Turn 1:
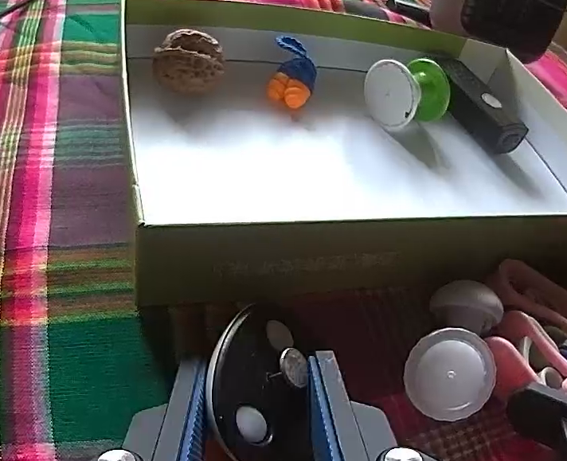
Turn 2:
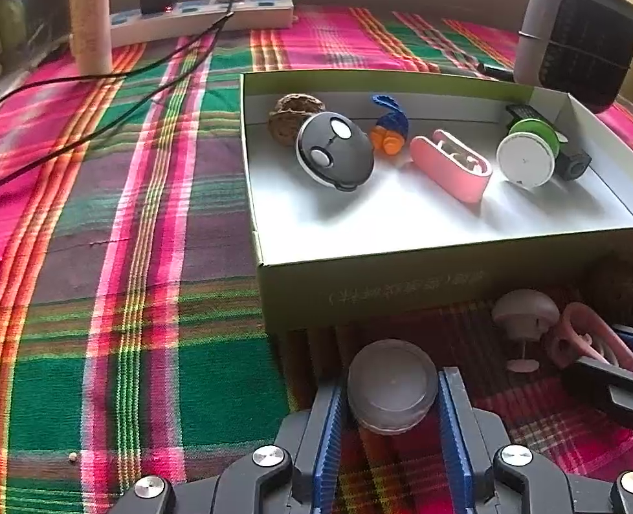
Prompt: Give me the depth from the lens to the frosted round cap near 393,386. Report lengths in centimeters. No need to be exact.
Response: 11 centimetres

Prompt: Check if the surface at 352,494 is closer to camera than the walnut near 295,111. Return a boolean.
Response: true

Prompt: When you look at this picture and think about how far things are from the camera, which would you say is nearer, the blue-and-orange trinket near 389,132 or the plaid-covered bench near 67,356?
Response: the plaid-covered bench

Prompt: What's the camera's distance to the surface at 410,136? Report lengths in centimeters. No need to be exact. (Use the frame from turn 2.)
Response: 23 centimetres

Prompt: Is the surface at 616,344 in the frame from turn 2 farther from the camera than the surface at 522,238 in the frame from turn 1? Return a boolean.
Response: false

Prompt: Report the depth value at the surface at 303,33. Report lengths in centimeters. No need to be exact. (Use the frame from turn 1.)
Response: 24 centimetres

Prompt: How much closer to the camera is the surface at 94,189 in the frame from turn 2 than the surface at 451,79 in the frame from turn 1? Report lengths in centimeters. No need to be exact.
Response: 7 centimetres

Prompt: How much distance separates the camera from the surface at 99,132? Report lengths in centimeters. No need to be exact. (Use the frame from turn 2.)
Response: 22 centimetres

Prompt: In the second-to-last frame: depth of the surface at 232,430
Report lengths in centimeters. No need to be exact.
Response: 10 centimetres

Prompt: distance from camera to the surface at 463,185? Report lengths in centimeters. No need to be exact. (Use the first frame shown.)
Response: 23 centimetres

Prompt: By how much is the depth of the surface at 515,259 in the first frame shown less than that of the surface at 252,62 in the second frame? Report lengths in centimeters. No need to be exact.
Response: 13 centimetres

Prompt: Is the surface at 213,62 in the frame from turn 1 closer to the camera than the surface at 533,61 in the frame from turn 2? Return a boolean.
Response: true

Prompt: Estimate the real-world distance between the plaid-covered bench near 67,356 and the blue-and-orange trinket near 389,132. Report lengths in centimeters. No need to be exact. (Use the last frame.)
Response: 19 centimetres

